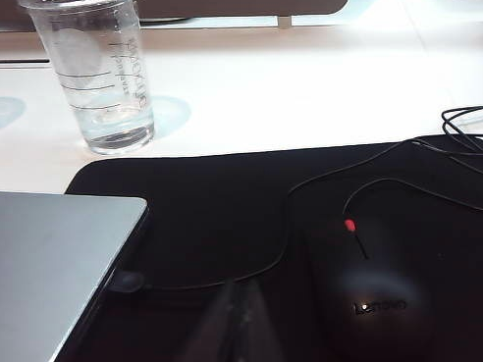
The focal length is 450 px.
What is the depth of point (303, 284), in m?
0.270
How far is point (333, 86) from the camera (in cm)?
52.1
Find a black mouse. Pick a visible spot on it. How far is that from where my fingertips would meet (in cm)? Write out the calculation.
Where the fingertips would meet: pixel (243, 299), depth ~ 9.6 cm
Black mouse: pixel (372, 299), depth ~ 22.6 cm
Forward = object depth - fingertip depth = 22.6 - 9.6 = 13.0 cm
Right of the fingertips ~ 5.3 cm
Down from the fingertips ~ 5.1 cm
Distance = sqrt(forward**2 + right**2 + down**2) = sqrt(13.0**2 + 5.3**2 + 5.1**2) = 14.9 cm
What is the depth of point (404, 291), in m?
0.232
